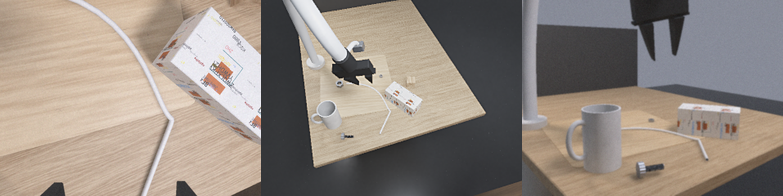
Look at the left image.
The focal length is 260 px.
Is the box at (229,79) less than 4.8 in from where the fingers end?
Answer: No
